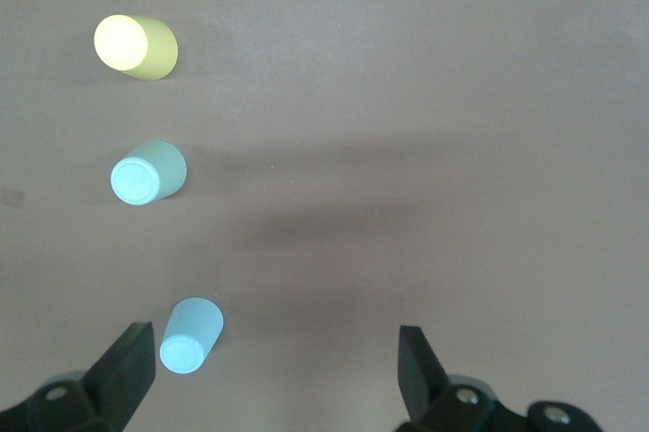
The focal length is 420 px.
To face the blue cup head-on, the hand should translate 5.3 in left and 6.9 in down.
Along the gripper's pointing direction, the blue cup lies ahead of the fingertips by 13.5 in.
